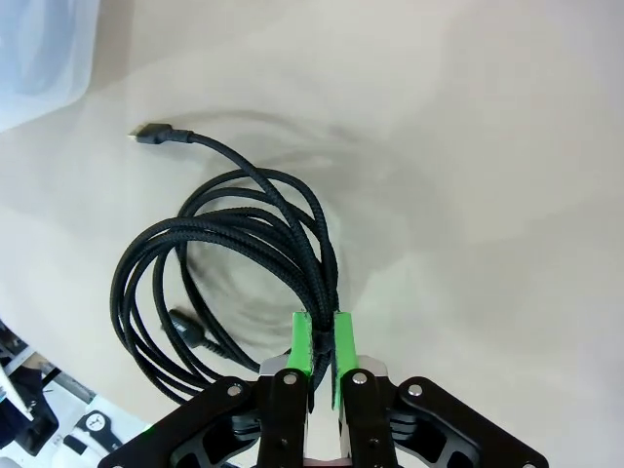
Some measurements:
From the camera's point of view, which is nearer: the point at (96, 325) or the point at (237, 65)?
the point at (237, 65)

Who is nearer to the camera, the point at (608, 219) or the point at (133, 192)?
the point at (608, 219)

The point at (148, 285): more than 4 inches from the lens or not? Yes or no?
yes

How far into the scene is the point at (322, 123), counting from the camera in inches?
about 6.5 inches

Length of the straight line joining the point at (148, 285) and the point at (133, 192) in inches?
about 2.8 inches

